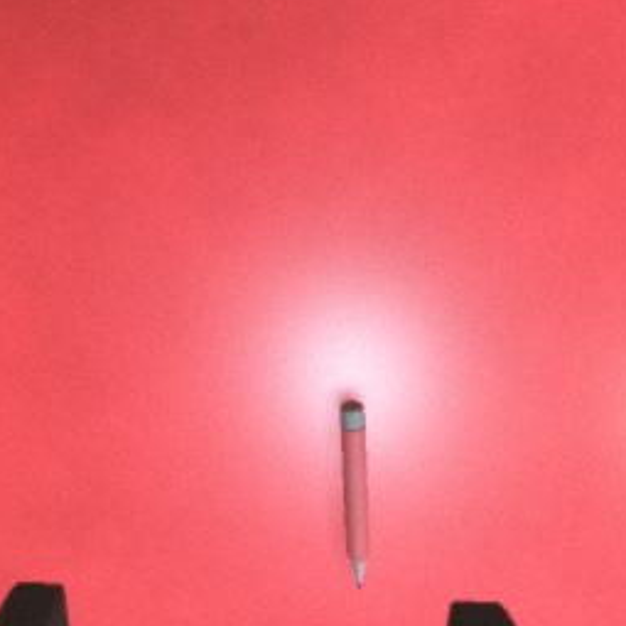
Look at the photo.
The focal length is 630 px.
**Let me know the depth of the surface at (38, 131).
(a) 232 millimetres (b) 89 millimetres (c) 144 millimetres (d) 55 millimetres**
a

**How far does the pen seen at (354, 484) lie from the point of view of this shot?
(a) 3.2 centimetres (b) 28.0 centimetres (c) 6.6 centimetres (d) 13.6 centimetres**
b

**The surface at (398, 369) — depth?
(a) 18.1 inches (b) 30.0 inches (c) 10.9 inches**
c

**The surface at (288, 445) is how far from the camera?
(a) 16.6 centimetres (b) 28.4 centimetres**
b

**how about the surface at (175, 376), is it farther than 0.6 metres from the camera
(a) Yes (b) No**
b

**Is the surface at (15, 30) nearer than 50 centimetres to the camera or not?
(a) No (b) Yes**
b

